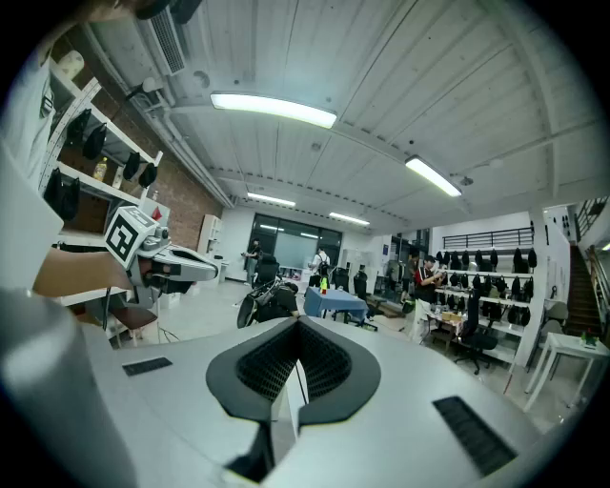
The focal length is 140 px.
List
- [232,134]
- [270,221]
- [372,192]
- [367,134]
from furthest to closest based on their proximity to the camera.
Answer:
1. [270,221]
2. [372,192]
3. [232,134]
4. [367,134]

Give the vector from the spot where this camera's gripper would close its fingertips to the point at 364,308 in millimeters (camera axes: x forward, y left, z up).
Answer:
(1827, -924, -881)

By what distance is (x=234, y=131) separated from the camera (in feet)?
5.727

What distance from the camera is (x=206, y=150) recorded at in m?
2.214

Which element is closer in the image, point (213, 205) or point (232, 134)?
point (232, 134)

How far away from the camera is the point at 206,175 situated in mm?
2469

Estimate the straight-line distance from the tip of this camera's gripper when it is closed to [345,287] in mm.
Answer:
3065

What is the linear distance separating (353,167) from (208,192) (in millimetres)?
3645

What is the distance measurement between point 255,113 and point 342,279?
10.506 feet

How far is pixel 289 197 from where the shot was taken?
13.411ft

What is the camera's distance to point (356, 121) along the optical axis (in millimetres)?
1349

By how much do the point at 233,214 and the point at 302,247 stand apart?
2.741m

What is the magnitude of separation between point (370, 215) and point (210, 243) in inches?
188.93

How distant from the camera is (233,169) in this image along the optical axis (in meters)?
2.914

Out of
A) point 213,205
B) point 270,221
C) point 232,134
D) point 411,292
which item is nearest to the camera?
point 232,134

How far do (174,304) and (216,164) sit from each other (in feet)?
9.800

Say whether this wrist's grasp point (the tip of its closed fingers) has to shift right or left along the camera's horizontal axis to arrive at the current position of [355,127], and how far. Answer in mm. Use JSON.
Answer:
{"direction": "right", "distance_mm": 670}

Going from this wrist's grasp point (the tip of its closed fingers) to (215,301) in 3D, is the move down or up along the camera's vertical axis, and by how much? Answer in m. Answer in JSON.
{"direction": "down", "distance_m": 1.137}

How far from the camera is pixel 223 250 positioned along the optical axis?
4622 millimetres

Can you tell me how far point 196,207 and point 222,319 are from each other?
2671 mm

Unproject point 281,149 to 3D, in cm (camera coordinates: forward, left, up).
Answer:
(211.6, 33.7, 157.7)

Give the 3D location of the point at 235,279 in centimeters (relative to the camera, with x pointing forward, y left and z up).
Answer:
(462.5, 226.3, -119.0)

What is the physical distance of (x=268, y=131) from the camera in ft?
5.697

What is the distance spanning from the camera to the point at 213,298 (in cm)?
278.8

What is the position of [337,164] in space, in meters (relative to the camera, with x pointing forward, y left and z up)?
(2.276, -0.617, 1.394)

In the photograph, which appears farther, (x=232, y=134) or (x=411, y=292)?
(x=411, y=292)

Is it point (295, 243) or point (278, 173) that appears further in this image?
point (295, 243)
